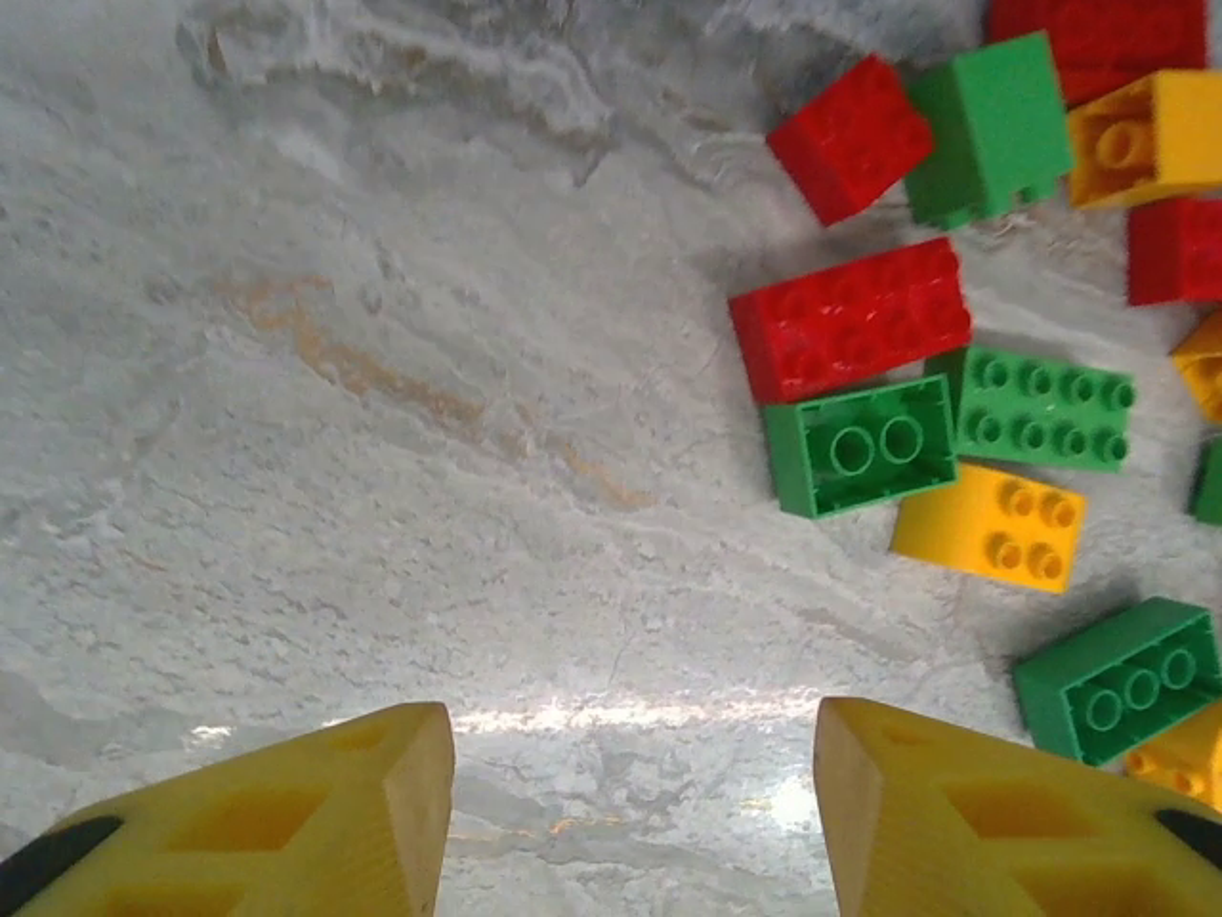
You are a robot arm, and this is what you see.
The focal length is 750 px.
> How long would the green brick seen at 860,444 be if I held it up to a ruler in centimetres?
5.2 cm
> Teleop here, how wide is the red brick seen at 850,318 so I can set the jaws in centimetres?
3.2 cm
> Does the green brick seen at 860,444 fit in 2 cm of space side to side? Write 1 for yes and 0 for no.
0
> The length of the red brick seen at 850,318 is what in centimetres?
6.6 cm
